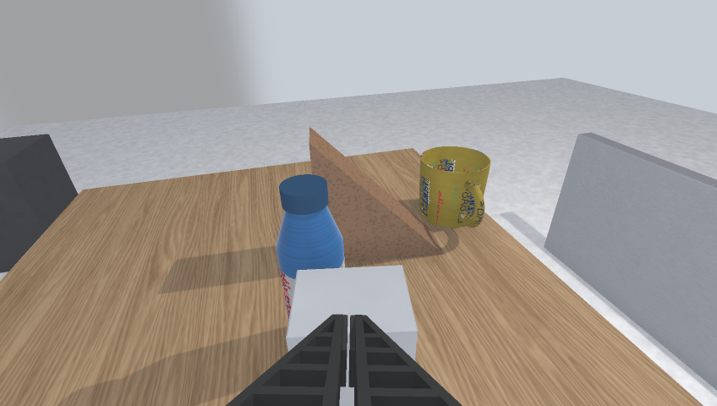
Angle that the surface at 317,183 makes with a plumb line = 90 degrees
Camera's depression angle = 30 degrees
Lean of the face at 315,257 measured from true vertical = 19 degrees
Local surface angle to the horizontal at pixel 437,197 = 88 degrees
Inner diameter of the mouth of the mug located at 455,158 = 80 mm
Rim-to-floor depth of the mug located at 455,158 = 68 mm
